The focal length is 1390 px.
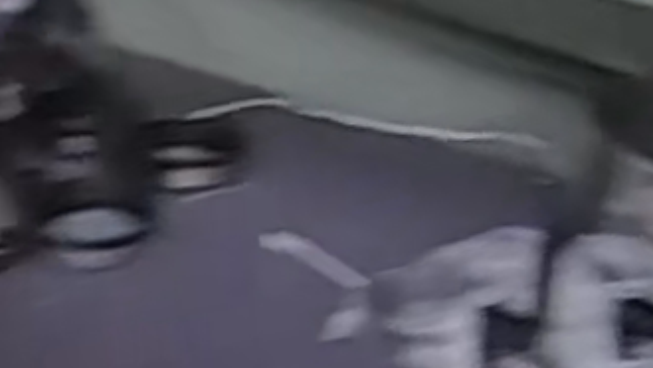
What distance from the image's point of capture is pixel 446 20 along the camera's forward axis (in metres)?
0.92

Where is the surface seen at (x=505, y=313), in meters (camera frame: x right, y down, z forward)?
(0.090, 0.065, 0.693)

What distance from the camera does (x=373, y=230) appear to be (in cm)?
80.7

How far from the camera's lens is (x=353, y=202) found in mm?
825

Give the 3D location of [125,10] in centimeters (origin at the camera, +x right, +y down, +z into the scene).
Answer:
(-14.9, -12.9, 106.1)

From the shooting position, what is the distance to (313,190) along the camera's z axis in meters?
0.84

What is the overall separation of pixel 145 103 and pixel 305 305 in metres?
0.27

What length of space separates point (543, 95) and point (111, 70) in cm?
28.5

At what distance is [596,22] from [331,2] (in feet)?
0.74

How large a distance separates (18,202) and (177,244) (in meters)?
0.09

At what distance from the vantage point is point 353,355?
2.277ft

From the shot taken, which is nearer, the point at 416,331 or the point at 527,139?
the point at 416,331

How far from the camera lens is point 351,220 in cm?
81.4

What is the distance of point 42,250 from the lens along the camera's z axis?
2.559 feet

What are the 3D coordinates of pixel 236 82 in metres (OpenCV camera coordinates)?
(-0.064, -0.073, 1.016)

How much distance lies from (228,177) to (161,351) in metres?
0.18

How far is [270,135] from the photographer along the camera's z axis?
0.87 meters

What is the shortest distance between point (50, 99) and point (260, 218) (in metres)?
0.19

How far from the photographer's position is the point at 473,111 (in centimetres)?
94.0

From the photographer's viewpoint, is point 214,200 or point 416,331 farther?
point 214,200
